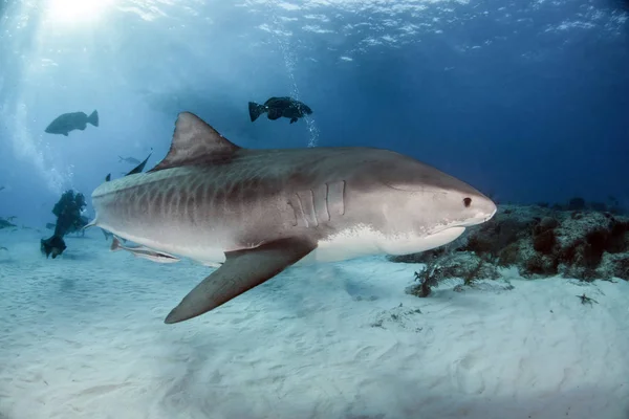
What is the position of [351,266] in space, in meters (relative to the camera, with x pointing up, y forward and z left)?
(-1.35, 8.02, -0.88)

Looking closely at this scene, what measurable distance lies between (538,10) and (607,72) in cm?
2164

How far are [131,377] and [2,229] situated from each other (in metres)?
24.2

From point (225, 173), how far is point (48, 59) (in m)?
46.1

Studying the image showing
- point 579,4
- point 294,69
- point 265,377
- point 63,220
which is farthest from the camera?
point 294,69

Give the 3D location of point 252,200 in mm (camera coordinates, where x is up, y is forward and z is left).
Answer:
(74, 2812, 517)

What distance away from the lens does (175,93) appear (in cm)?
3769

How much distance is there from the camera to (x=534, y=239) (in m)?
6.11

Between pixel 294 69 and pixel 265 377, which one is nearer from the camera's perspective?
pixel 265 377

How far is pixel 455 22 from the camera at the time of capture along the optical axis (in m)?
32.4

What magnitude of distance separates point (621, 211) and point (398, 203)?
23.1m

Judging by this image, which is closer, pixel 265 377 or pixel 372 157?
pixel 372 157

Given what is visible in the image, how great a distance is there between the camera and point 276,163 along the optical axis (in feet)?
9.88

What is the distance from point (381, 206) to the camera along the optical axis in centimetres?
229

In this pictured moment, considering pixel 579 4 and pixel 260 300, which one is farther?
pixel 579 4

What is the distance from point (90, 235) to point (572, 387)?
78.8 feet

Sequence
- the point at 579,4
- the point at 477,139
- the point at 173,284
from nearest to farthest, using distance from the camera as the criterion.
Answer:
the point at 173,284
the point at 579,4
the point at 477,139

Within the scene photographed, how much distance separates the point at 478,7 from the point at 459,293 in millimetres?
33439

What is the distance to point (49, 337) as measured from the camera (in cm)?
463

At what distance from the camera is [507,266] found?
6129 mm

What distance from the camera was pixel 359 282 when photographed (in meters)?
6.59

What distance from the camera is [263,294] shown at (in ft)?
21.0

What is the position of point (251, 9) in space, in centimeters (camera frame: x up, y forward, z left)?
(1562, 2655, 496)
